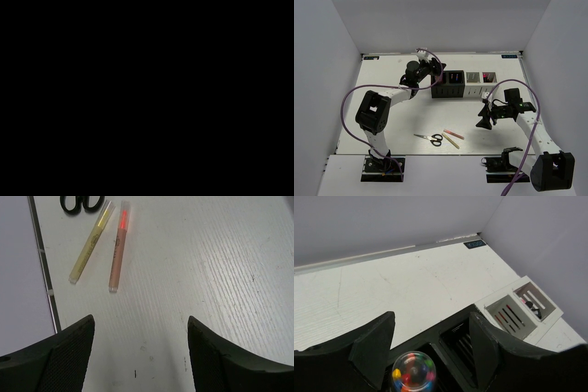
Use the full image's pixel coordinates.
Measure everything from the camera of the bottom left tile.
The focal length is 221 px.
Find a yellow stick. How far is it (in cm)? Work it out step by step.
Pixel: (90, 243)
Endpoints: (71, 283), (111, 202)
Size in pixels = sqrt((111 - 71)**2 + (283 - 202)**2) = 90 px
Physical size ~ 12.2 cm
Depth = focal length * physical size / size in pixels = 221 * 12.2 / 90 = 30.0 cm
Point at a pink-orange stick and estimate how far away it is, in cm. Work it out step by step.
Pixel: (117, 248)
Endpoints: (112, 292), (126, 202)
Size in pixels = sqrt((126 - 112)**2 + (292 - 202)**2) = 91 px
Physical size ~ 12.2 cm
Depth = focal length * physical size / size in pixels = 221 * 12.2 / 91 = 29.6 cm
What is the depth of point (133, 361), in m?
0.267
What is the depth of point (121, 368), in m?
0.269
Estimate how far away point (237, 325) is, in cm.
24.9
